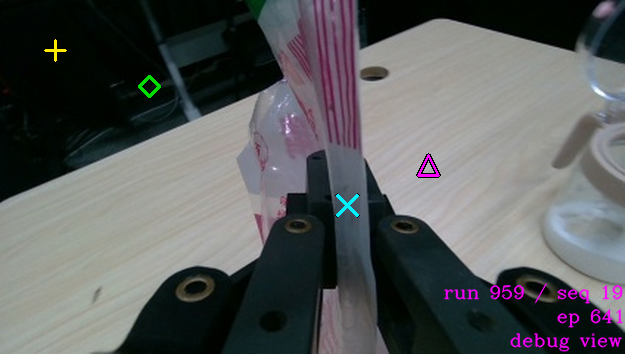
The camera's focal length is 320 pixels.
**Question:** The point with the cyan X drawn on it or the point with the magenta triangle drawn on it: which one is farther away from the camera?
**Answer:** point with the magenta triangle drawn on it

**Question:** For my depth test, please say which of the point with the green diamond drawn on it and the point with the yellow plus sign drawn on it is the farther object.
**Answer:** point with the green diamond drawn on it

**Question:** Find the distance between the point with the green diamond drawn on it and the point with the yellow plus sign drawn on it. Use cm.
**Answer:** 55.1

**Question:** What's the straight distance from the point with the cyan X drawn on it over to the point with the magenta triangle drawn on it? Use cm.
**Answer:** 30.3

